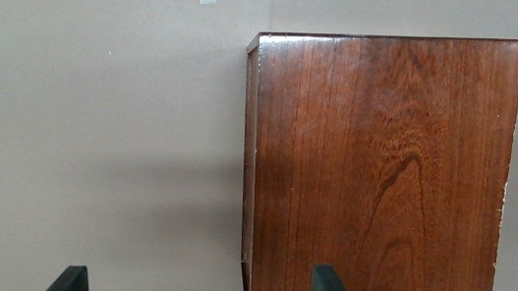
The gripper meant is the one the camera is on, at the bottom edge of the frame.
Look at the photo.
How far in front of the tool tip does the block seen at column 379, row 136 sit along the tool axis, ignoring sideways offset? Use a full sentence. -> The axial distance from the jaws to the block seen at column 379, row 136 is 21.4 cm.
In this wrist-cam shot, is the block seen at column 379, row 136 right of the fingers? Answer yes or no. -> Yes
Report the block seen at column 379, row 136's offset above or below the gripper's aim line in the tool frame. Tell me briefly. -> It's 4.4 cm up in the gripper's frame.
